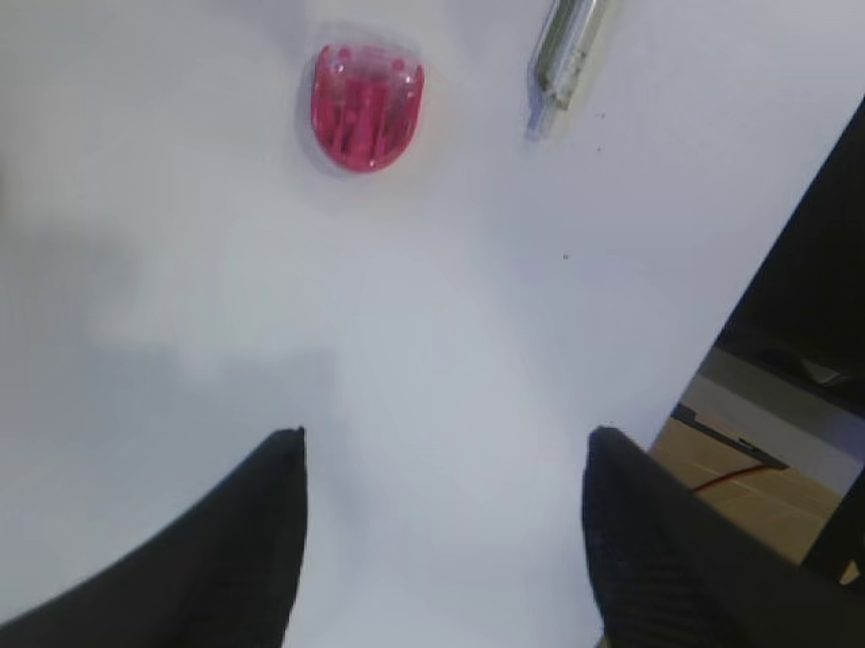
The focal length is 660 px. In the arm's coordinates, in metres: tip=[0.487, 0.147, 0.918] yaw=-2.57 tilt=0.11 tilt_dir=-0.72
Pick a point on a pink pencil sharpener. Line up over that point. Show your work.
Pink pencil sharpener: at (368, 87)
Where the gripper would land: (452, 290)
Offset right in the picture ≈ -0.029 m
Offset up in the picture ≈ 0.073 m
Picture right, in the arm's axes = (cos(yaw), sin(yaw)) = (cos(-2.57), sin(-2.57)) = (-0.841, -0.541)
Picture up, in the arm's axes = (-sin(yaw), cos(yaw)) = (0.541, -0.841)
Move = offset right × picture right + offset up × picture up = -0.029 × (-0.841, -0.541) + 0.073 × (0.541, -0.841) = (0.064, -0.046) m
Target = tip + move = (0.487, 0.147) + (0.064, -0.046) = (0.551, 0.101) m
Distance to move = √(0.064² + (-0.046)²) = 0.079 m
Lined up before the move (within 0.02 m)? 0.079 ≥ 0.02, so no
